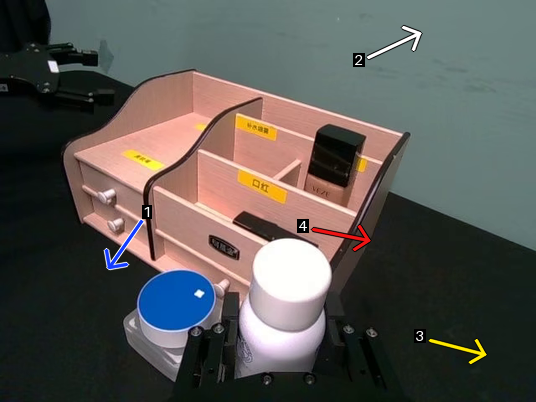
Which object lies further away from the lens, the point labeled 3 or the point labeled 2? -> the point labeled 2
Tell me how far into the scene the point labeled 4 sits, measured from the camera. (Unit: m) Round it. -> 0.37 m
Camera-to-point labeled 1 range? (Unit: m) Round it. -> 0.32 m
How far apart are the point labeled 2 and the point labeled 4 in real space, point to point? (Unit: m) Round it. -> 0.26 m
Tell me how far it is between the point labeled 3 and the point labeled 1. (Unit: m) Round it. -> 0.35 m
